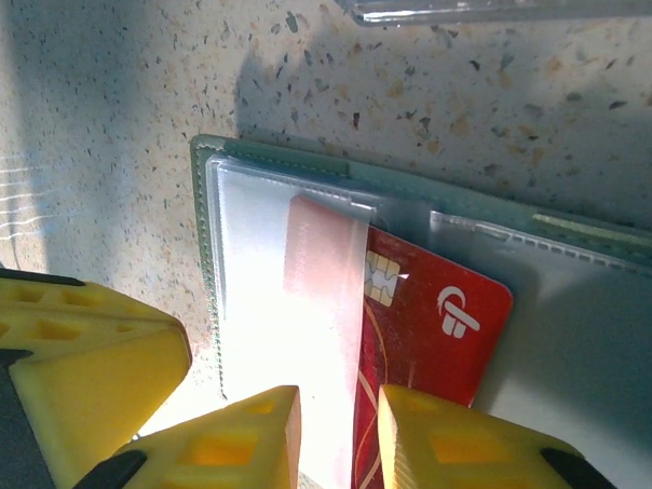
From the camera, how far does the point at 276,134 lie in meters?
0.116

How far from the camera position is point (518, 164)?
7.5cm

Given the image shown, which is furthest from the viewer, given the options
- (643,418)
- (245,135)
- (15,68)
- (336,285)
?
(15,68)

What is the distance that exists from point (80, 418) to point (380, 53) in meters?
0.099

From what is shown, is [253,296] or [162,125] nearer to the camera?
[253,296]

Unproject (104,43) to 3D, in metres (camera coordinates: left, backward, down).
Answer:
(0.088, -0.169, -0.080)

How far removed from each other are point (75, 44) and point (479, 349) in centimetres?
20.8

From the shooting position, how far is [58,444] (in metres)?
0.085

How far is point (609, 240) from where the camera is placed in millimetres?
68

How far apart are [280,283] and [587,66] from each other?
0.084 metres

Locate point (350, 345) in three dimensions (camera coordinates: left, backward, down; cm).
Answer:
(-0.6, -10.4, 2.5)

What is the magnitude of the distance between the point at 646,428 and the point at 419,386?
0.132ft

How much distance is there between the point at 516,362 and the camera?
79 mm

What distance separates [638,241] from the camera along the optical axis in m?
0.065

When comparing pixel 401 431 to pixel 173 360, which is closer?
pixel 401 431

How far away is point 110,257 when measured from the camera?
231 mm

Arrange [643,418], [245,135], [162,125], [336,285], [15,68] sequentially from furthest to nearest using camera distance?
[15,68] > [162,125] > [245,135] > [336,285] > [643,418]

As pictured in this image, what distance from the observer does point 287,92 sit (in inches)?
4.28

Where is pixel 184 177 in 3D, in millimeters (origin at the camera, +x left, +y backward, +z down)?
(52, -156, -24)

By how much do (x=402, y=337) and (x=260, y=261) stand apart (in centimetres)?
4.7

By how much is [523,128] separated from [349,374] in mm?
69

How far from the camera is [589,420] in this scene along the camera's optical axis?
72mm

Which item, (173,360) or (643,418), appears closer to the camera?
(643,418)
